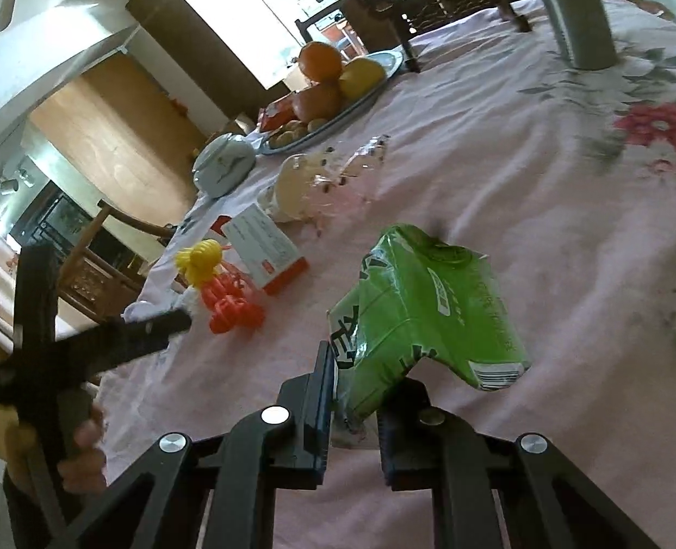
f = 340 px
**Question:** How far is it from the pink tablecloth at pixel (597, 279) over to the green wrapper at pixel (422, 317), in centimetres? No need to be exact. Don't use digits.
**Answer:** twelve centimetres

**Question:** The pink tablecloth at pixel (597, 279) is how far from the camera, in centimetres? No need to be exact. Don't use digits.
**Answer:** thirteen centimetres

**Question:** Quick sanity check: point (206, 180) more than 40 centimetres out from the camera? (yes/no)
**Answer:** yes

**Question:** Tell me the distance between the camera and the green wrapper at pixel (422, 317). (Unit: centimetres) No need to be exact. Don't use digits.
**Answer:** eight centimetres

